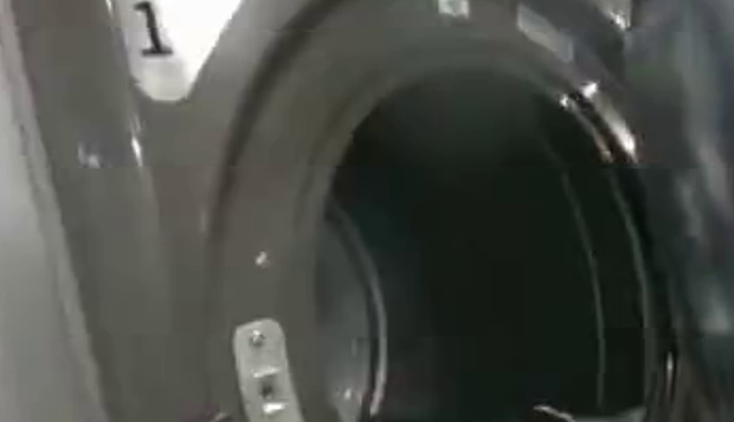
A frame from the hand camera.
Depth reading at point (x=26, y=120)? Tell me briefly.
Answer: The camera's distance to point (x=26, y=120) comes out to 42.1 cm.
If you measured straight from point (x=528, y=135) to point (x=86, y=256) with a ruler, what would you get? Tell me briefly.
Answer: Straight-line distance, point (x=528, y=135) to point (x=86, y=256): 37.1 cm.
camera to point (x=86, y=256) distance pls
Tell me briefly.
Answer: Along the camera's viewing axis, point (x=86, y=256) is 39.8 cm out.
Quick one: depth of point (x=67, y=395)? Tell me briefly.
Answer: Point (x=67, y=395) is at a depth of 44.8 cm.
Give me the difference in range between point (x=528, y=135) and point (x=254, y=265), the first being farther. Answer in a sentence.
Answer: The camera's distance to point (x=528, y=135) is greater than its distance to point (x=254, y=265) by 17.5 cm.
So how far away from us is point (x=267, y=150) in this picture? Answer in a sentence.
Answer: Relative to the camera, point (x=267, y=150) sits at a depth of 44.4 cm.
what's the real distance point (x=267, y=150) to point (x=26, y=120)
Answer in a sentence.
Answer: The real-world distance between point (x=267, y=150) and point (x=26, y=120) is approximately 14.5 cm.
